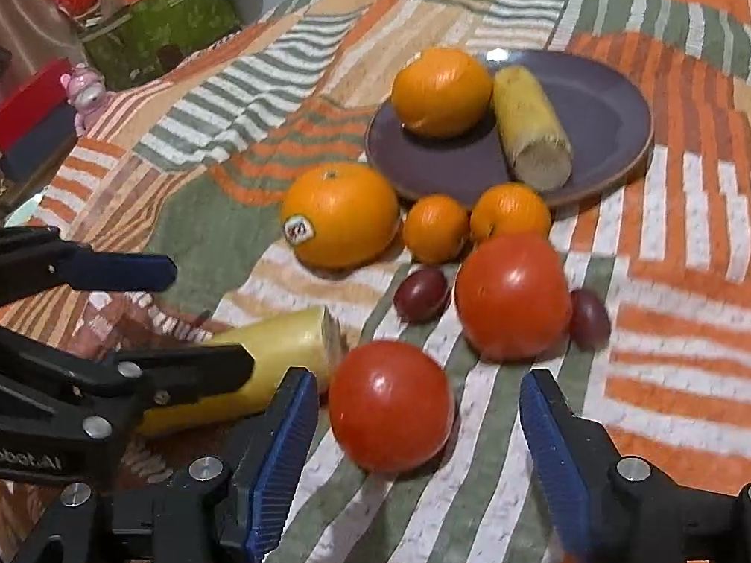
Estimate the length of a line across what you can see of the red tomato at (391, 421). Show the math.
Real span ~ 4.6 cm
Opposite edges: (391, 340), (391, 474)
Apparent span = 474 - 340 = 134 px
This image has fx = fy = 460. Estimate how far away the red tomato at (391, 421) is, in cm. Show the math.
Depth = focal length * real span / apparent span = 460 * 4.6 / 134 = 15.8 cm
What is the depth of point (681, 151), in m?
0.25
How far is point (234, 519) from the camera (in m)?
0.07
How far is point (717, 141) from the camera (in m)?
0.26
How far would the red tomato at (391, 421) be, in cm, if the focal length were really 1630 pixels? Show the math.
Depth = focal length * real span / apparent span = 1630 * 4.6 / 134 = 56.0 cm
